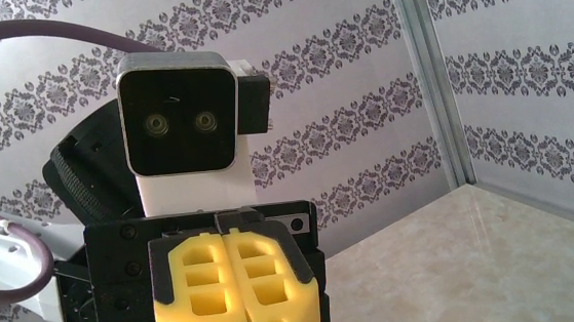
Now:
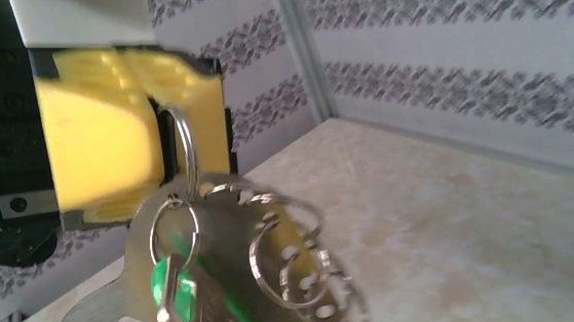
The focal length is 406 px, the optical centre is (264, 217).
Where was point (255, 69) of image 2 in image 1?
[387, 131]
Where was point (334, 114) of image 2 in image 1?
[471, 179]
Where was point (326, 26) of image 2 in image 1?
[470, 90]
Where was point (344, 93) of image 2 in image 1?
[485, 159]
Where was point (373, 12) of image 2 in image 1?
[530, 80]
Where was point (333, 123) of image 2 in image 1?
[469, 190]
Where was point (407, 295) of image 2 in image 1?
out of view
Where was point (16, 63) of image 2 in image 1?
moved
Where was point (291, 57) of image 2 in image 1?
[427, 119]
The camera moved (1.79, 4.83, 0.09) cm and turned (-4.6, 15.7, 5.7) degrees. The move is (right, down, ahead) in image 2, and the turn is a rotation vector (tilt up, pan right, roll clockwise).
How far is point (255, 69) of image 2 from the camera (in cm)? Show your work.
Match in image 1: (387, 131)
Lens distortion: small
Corrected for the turn = (387, 131) rotated by (4.6, -15.7, -5.7) degrees = (263, 94)
Disparity in y = 94 - 69 = 25 px
Pixels from centre = 94 - 217 = -123 px
Depth = (focal length * move down - pixels from centre * move ahead) / disparity = (406 * 4.83 - (-123) * 0.09) / 25 = (1960.98 - (-11.07)) / 25 = 1972.05 / 25 = 78.9 cm
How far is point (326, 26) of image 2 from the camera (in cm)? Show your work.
Match in image 1: (470, 90)
Lens distortion: small
Corrected for the turn = (470, 90) rotated by (4.6, -15.7, -5.7) degrees = (334, 53)
Disparity in y = 53 - 26 = 27 px
Pixels from centre = 53 - 217 = -164 px
Depth = (focal length * move down - pixels from centre * move ahead) / disparity = (406 * 4.83 - (-164) * 0.09) / 27 = (1960.98 - (-14.76)) / 27 = 1975.74 / 27 = 73.2 cm
